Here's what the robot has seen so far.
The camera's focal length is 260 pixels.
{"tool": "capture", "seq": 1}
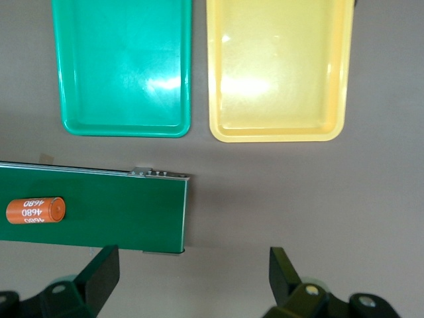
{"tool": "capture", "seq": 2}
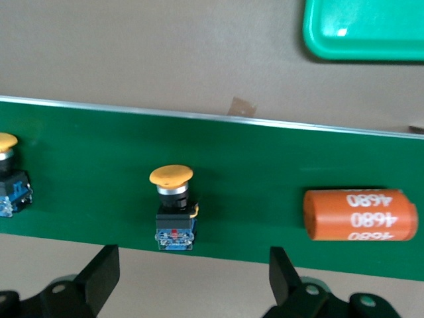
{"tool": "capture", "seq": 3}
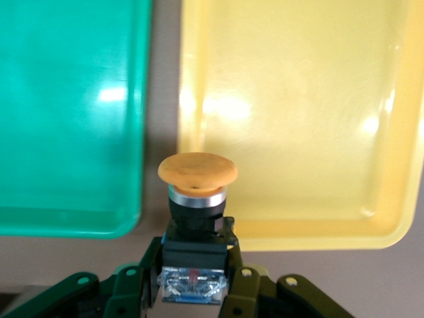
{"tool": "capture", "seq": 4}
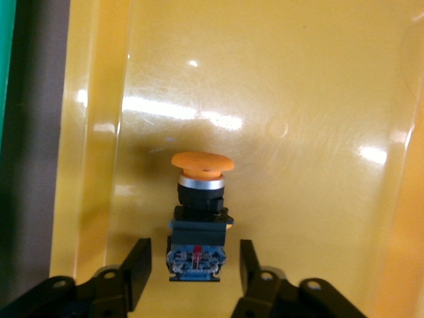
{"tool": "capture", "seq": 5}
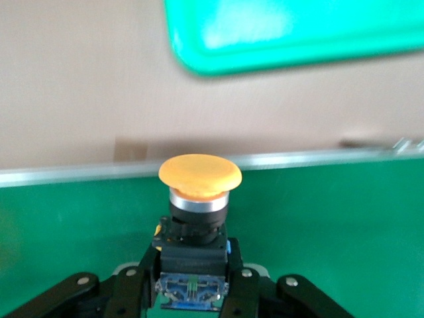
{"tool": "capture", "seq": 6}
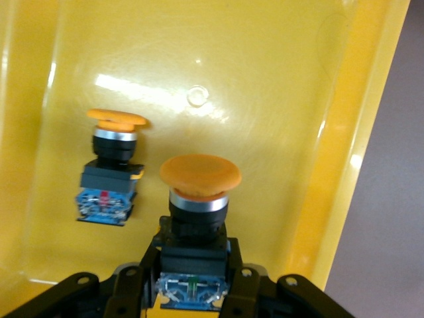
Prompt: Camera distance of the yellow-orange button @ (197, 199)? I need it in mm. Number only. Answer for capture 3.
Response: 125

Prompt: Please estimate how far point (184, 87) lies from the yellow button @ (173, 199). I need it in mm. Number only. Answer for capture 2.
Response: 132

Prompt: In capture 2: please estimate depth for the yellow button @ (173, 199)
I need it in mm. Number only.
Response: 234

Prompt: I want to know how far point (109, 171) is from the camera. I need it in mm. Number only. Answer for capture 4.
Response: 167

